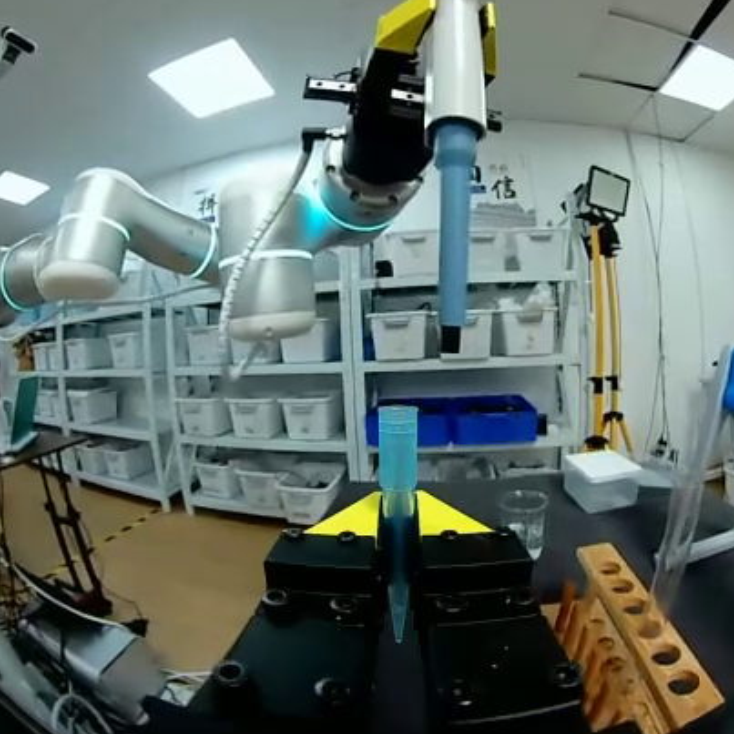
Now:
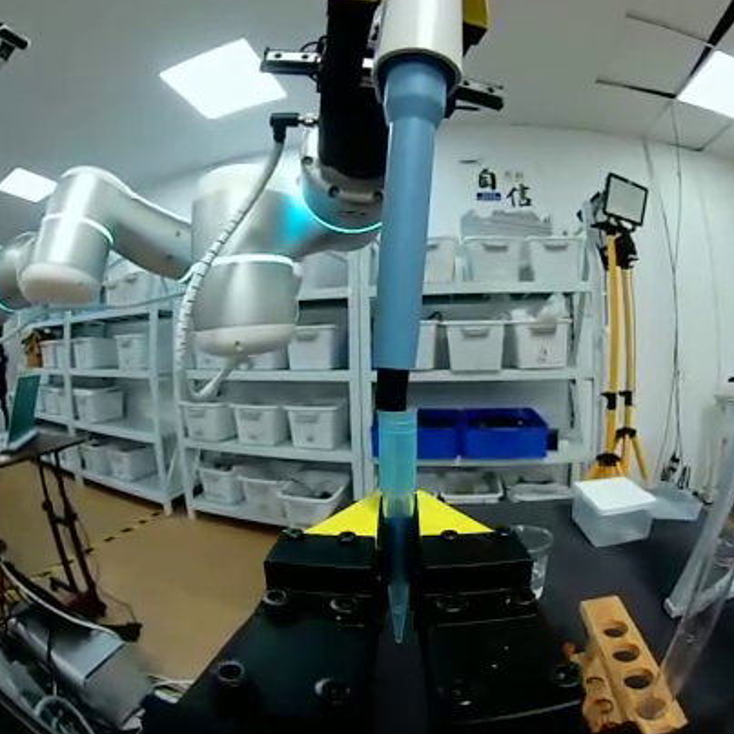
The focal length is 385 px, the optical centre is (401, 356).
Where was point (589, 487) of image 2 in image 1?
[578, 458]
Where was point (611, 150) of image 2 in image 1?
[593, 142]
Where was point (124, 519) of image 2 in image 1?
[124, 518]
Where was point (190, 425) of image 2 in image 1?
[186, 421]
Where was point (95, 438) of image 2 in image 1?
[90, 438]
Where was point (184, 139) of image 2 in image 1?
[172, 138]
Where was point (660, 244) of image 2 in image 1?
[642, 234]
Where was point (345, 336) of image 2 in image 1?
[337, 328]
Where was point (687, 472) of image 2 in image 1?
[675, 455]
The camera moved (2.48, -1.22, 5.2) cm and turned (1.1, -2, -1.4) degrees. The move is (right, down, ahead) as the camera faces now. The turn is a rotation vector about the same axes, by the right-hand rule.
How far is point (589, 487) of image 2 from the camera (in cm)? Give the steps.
In image 1: (578, 458)
Lens distortion: too large to triangulate
Depth ≈ 55.5 cm
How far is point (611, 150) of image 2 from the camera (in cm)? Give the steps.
In image 1: (593, 142)
Lens distortion: too large to triangulate
Depth ≈ 218.4 cm
